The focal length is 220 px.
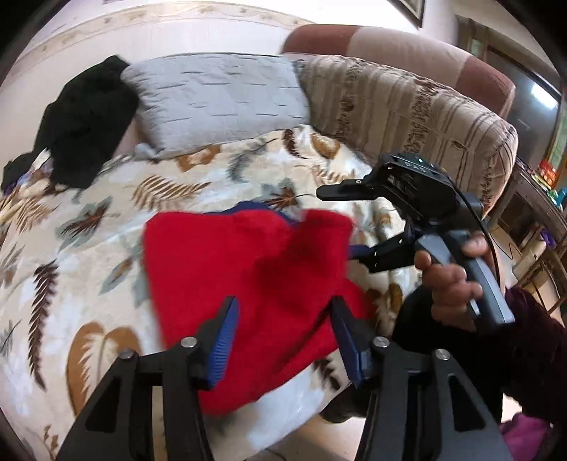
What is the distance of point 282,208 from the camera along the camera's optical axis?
0.394 m

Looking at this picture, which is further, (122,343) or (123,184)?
(123,184)

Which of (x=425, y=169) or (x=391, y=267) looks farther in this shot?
(x=391, y=267)

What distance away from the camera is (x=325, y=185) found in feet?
0.648

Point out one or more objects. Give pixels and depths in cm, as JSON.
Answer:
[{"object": "leaf-patterned blanket", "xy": [106, 220], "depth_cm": 30.1}, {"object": "grey pillow", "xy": [216, 103], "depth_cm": 48.6}, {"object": "small garment", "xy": [248, 270], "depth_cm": 21.5}]

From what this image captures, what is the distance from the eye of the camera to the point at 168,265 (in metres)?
0.211

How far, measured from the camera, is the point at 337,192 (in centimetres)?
19.1

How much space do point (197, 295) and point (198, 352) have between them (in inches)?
5.04

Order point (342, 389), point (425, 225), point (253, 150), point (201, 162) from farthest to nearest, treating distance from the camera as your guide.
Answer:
1. point (253, 150)
2. point (201, 162)
3. point (342, 389)
4. point (425, 225)

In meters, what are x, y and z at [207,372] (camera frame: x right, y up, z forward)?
(-0.027, -0.046, 0.065)

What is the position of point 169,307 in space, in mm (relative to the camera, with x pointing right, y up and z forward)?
(-107, -60, 178)

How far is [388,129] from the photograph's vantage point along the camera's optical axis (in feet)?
1.675

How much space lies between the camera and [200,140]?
1.571 feet

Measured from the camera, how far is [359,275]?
0.302 metres

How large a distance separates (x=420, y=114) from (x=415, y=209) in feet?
1.456

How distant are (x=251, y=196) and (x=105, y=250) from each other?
0.285 metres

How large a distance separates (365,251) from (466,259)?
122mm

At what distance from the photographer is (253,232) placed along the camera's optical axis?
10.45 inches
